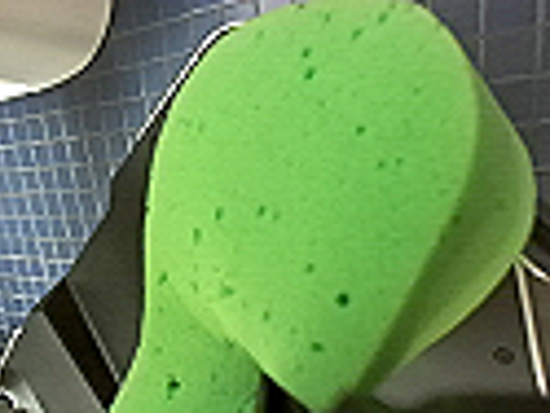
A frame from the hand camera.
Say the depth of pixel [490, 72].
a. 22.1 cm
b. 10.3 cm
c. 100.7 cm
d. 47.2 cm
d.
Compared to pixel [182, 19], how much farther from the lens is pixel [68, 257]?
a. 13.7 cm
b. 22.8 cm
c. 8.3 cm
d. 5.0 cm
b.
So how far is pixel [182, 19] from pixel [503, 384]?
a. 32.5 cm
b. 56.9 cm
b.
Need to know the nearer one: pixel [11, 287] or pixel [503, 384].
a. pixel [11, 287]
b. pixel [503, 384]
b.
